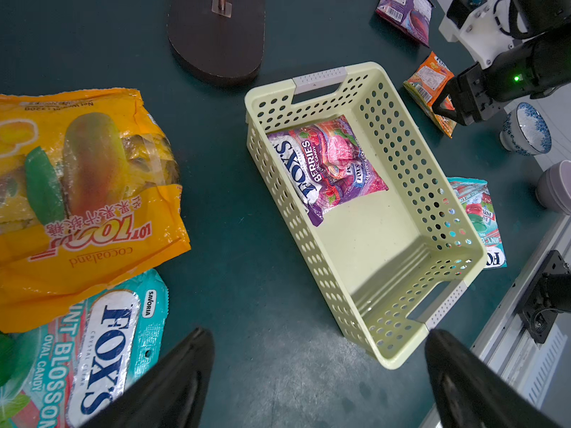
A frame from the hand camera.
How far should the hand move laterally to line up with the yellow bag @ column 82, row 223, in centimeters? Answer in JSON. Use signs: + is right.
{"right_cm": -20}
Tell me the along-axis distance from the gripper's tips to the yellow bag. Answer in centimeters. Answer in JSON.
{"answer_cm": 11}
